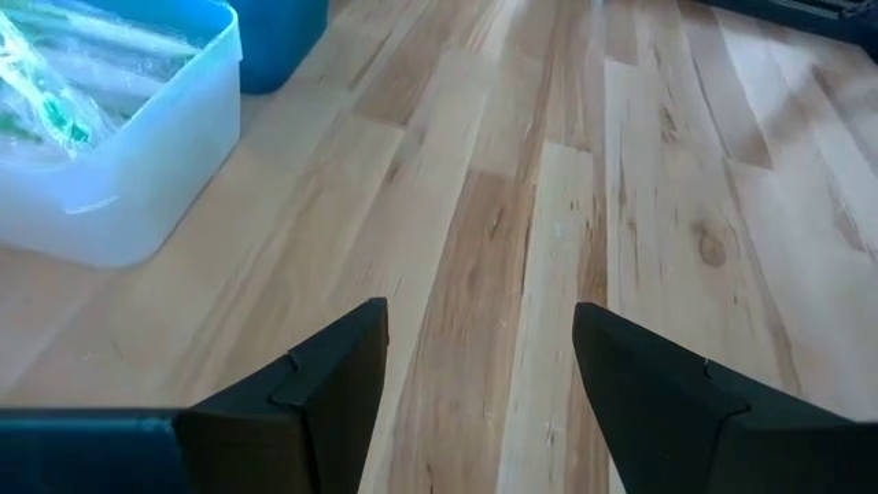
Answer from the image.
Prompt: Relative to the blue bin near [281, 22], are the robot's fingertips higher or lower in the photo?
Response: lower

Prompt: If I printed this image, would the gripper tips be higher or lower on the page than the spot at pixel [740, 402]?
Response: higher

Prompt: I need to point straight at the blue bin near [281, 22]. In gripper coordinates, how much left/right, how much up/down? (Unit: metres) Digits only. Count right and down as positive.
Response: [-0.101, -0.092]

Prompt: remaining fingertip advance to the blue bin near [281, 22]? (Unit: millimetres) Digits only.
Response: 181

